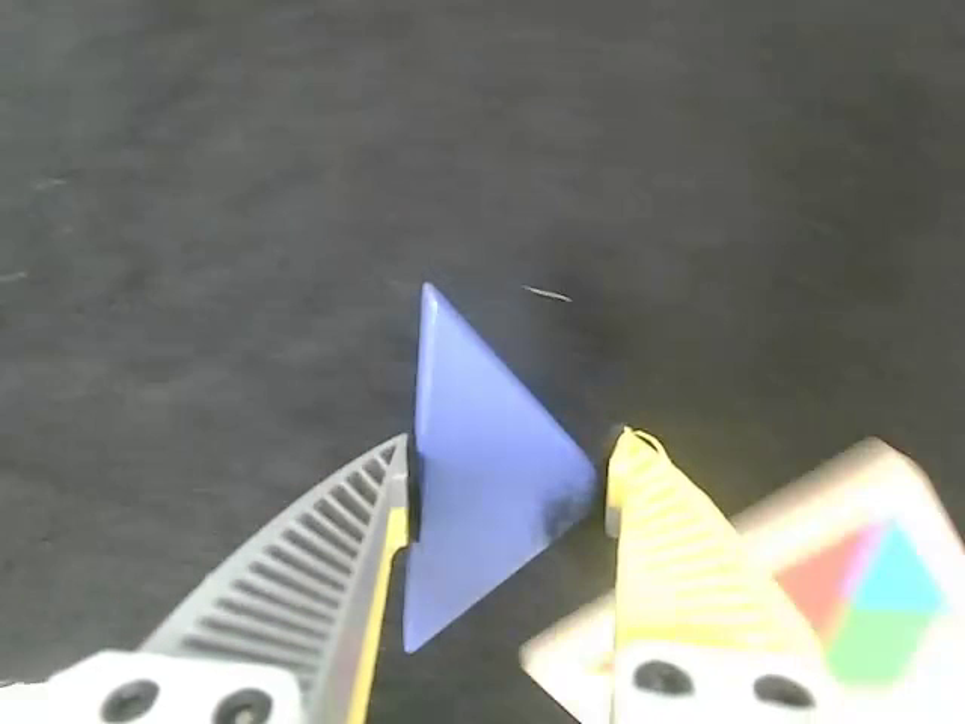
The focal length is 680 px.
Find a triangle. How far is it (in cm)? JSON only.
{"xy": [483, 454], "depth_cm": 13.2}
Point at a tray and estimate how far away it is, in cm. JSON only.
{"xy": [814, 506], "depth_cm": 18.7}
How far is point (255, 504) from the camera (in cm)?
18.2
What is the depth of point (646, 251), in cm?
15.7
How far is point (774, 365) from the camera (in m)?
0.169
